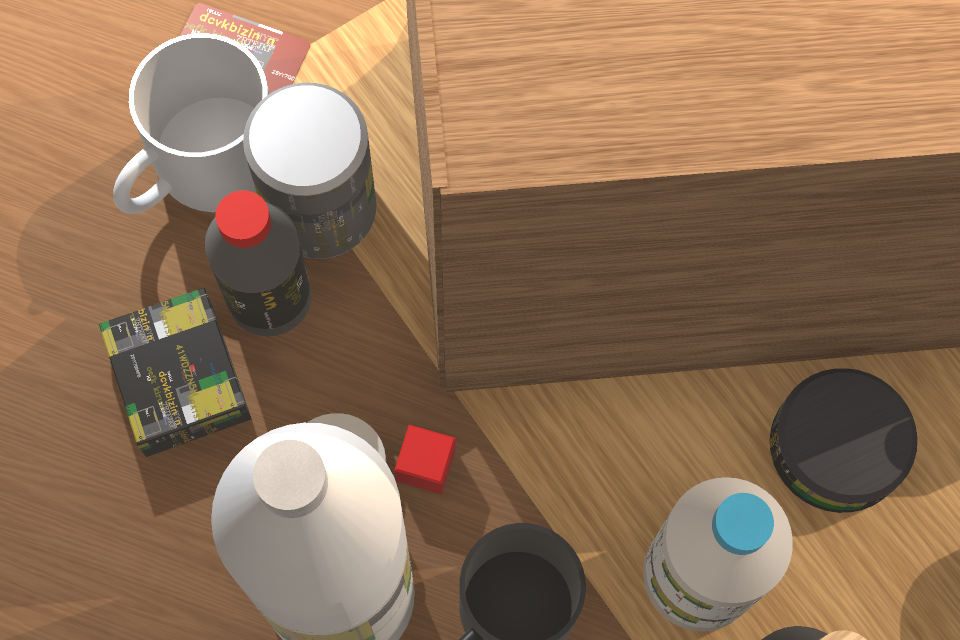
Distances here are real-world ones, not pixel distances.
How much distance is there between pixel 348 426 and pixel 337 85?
24.5cm

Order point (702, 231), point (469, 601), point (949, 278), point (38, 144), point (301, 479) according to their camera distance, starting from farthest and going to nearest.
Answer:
1. point (38, 144)
2. point (469, 601)
3. point (949, 278)
4. point (702, 231)
5. point (301, 479)

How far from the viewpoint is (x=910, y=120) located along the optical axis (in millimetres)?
701

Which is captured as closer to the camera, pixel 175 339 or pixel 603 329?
pixel 603 329

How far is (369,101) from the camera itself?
41.06 inches

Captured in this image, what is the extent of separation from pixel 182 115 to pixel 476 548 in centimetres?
36.9

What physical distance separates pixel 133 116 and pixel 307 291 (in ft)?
0.496

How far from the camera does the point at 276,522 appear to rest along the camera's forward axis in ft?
2.171

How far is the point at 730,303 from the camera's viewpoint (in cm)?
86.5

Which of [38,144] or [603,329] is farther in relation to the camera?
[38,144]

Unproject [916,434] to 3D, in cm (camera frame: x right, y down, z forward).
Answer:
(26.6, 7.0, 93.9)

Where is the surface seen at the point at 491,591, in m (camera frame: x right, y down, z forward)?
(0.007, 0.164, 0.933)

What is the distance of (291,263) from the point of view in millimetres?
907

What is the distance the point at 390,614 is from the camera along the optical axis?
82.6 centimetres

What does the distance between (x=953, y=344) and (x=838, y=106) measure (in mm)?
333

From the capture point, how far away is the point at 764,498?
835 millimetres

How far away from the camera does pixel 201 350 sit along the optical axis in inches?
37.57
